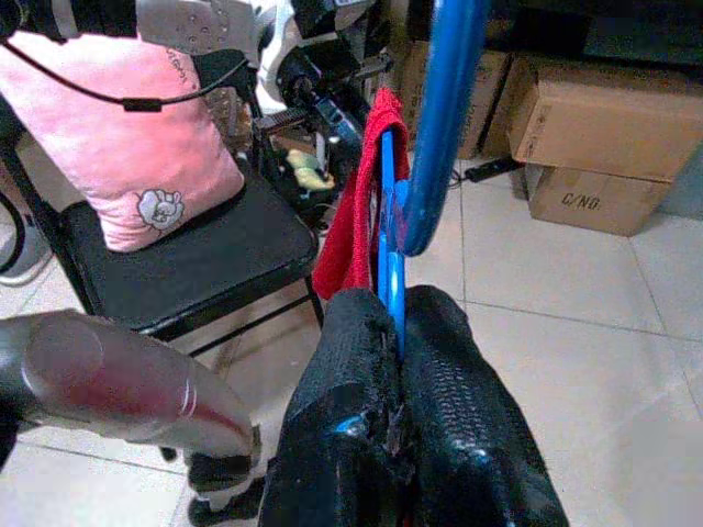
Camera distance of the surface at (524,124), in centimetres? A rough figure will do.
roughly 125 centimetres
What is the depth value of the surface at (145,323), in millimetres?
roughly 666 millimetres
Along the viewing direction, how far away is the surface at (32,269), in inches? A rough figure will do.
roughly 45 inches
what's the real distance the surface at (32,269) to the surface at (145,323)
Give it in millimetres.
roughly 721 millimetres
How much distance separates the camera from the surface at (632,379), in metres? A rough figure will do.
roughly 1.02 metres
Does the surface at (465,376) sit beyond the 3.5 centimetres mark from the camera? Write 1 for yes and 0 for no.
1
